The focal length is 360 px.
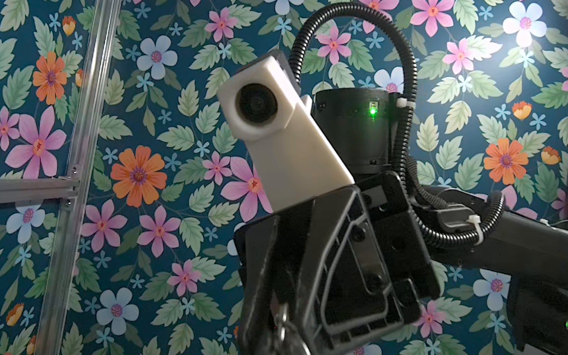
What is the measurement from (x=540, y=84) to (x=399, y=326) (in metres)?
0.78

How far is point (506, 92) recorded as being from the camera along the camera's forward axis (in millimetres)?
733

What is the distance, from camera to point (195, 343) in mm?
756

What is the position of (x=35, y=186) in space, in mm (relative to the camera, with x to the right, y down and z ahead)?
(-425, 12, 608)

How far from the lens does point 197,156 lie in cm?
75.0

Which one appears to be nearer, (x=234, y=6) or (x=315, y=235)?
(x=315, y=235)

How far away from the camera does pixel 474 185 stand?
739 mm

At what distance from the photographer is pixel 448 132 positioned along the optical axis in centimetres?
73.7

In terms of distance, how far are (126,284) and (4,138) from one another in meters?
0.35

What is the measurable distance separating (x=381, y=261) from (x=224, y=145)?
1.984ft

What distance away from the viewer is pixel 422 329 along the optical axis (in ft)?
2.44

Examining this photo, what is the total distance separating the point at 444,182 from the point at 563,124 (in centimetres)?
27.0

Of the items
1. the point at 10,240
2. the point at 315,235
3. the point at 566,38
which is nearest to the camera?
the point at 315,235

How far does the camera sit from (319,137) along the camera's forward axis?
19.1cm

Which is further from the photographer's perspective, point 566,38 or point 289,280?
point 566,38

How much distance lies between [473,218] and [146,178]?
0.65m

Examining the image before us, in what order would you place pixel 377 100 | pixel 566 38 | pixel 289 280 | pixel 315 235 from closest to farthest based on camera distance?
pixel 315 235 < pixel 289 280 < pixel 377 100 < pixel 566 38

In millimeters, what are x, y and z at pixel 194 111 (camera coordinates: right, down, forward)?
(-191, -134, 748)

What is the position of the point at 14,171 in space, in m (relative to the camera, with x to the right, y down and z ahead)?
(-0.450, -0.011, 0.592)

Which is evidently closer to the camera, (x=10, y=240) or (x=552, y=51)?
(x=10, y=240)

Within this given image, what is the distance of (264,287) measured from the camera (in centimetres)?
14.9

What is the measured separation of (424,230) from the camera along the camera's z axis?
263 mm

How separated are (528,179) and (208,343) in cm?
73.0
